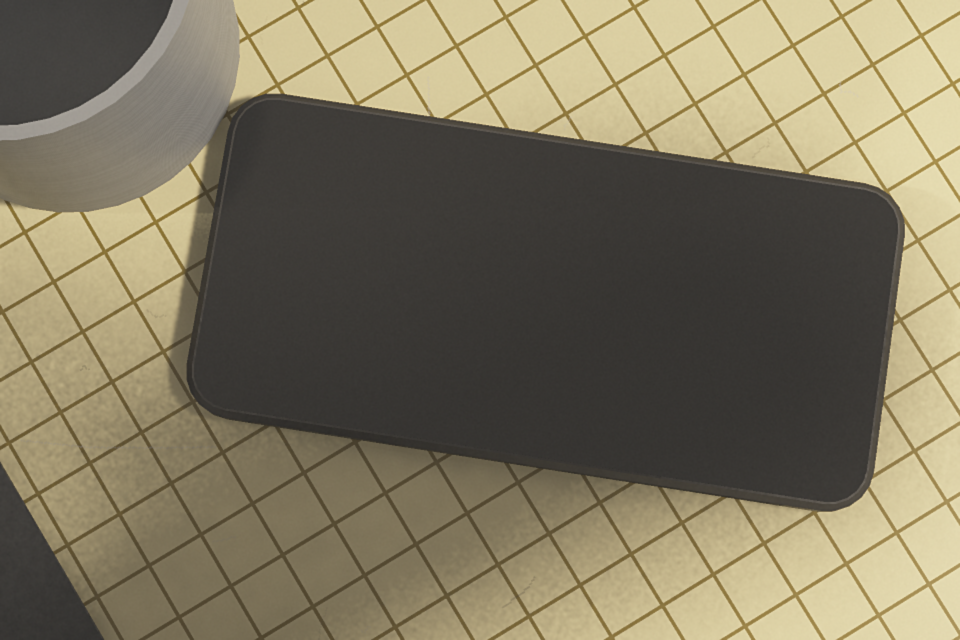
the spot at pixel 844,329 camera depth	47.3cm
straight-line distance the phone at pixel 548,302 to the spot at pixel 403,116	5.5cm
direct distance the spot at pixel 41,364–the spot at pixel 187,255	4.2cm
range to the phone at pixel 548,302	47.4cm
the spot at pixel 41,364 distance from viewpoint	47.9cm
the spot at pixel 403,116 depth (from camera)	48.0cm
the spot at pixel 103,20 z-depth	48.6cm
